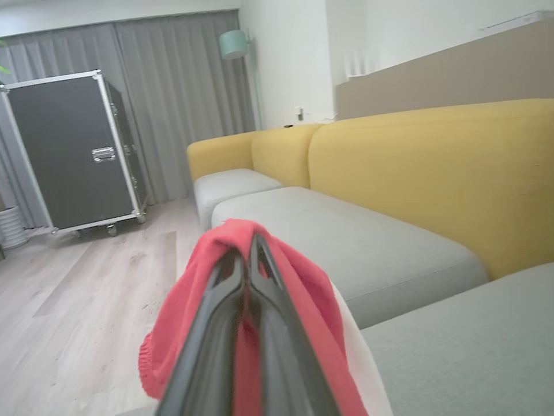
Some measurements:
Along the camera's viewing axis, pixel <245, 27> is 319 cm out.
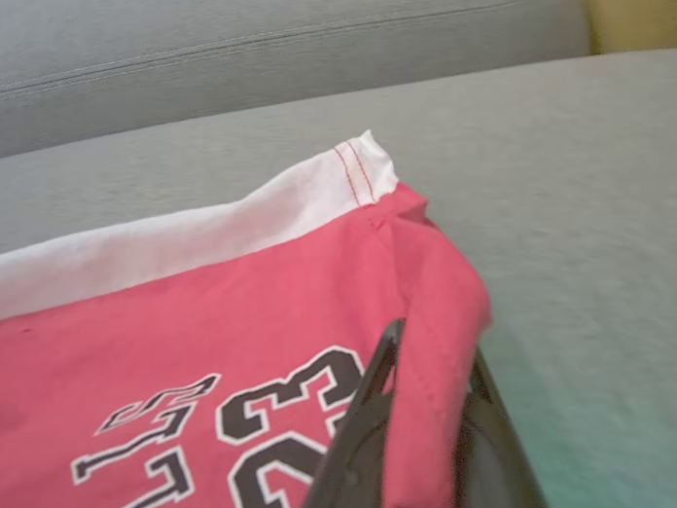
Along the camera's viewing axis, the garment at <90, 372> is 15 cm out.
